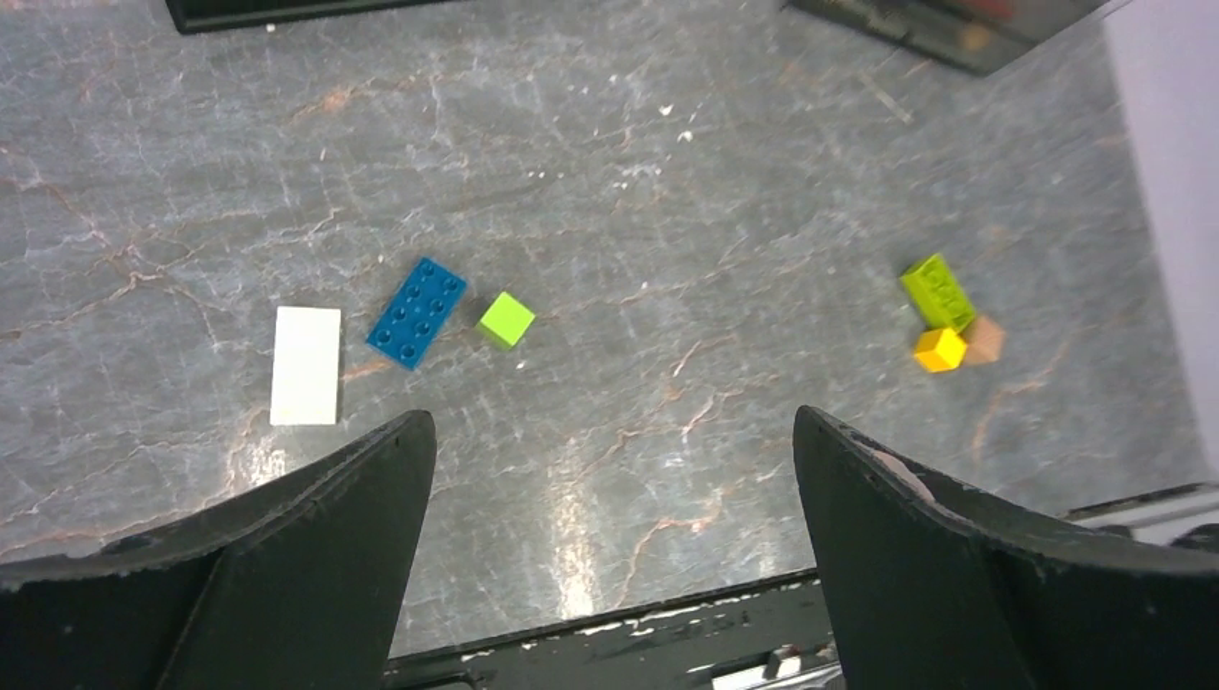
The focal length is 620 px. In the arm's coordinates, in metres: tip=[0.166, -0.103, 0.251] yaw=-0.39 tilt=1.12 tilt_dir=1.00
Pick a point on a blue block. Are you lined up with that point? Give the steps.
Blue block: pixel (429, 293)
Going straight down, the gripper lands at: (469, 455)
Offset right in the picture ≈ -0.030 m
Offset up in the picture ≈ 0.095 m
Picture right, in the arm's axes = (cos(yaw), sin(yaw)) = (cos(-0.39), sin(-0.39)) = (0.925, -0.380)
Picture up, in the arm's axes = (-sin(yaw), cos(yaw)) = (0.380, 0.925)
Move = offset right * picture right + offset up * picture up = -0.030 * (0.925, -0.380) + 0.095 * (0.380, 0.925) = (0.008, 0.099) m
New position = tip + move = (0.166, -0.103) + (0.008, 0.099) = (0.174, -0.004) m
Distance to move = sqrt(0.008^2 + 0.099^2) = 0.099 m
Lined up (within 0.02 m)? 0.099 >= 0.02, so no
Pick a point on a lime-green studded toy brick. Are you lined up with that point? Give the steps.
Lime-green studded toy brick: pixel (505, 319)
Going straight down, the gripper lands at: (469, 455)
Offset right in the picture ≈ 0.014 m
Offset up in the picture ≈ 0.079 m
Picture right, in the arm's axes = (cos(yaw), sin(yaw)) = (cos(-0.39), sin(-0.39)) = (0.925, -0.380)
Picture up, in the arm's axes = (-sin(yaw), cos(yaw)) = (0.380, 0.925)
Move = offset right * picture right + offset up * picture up = 0.014 * (0.925, -0.380) + 0.079 * (0.380, 0.925) = (0.043, 0.068) m
New position = tip + move = (0.166, -0.103) + (0.043, 0.068) = (0.209, -0.035) m
Distance to move = sqrt(0.043^2 + 0.068^2) = 0.080 m
Lined up (within 0.02 m)? 0.080 >= 0.02, so no
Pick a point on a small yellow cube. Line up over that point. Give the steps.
Small yellow cube: pixel (942, 345)
Going straight down, the gripper lands at: (469, 455)
Offset right in the picture ≈ 0.370 m
Offset up in the picture ≈ 0.089 m
Picture right, in the arm's axes = (cos(yaw), sin(yaw)) = (cos(-0.39), sin(-0.39)) = (0.925, -0.380)
Picture up, in the arm's axes = (-sin(yaw), cos(yaw)) = (0.380, 0.925)
Move = offset right * picture right + offset up * picture up = 0.370 * (0.925, -0.380) + 0.089 * (0.380, 0.925) = (0.376, -0.058) m
New position = tip + move = (0.166, -0.103) + (0.376, -0.058) = (0.542, -0.161) m
Distance to move = sqrt(0.376^2 + (-0.058)^2) = 0.380 m
Lined up already (within 0.02 m)? 0.380 >= 0.02, so no
